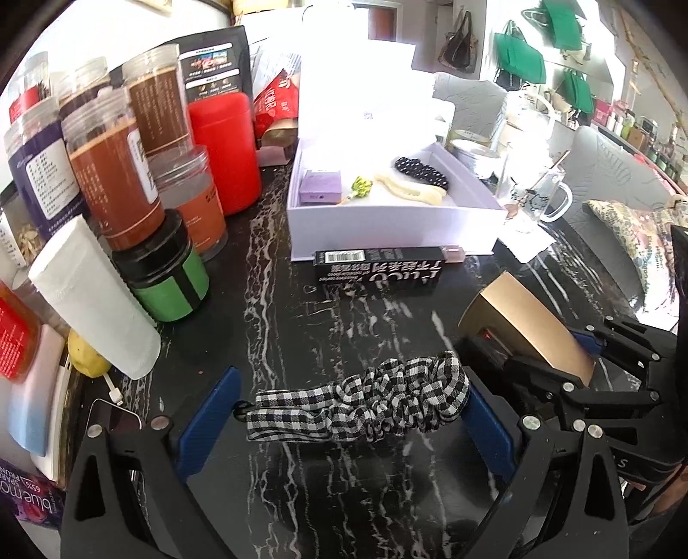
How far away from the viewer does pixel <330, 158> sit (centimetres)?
Estimated at 38 cm.
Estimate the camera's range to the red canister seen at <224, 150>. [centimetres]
Depth: 25 cm.
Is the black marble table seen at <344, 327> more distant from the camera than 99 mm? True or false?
true
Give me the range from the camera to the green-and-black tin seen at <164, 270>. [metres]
Depth: 0.17 m.
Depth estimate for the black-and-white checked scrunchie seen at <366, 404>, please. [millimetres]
95 mm.
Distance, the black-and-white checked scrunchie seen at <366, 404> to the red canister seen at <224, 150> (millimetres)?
I get 291 mm.
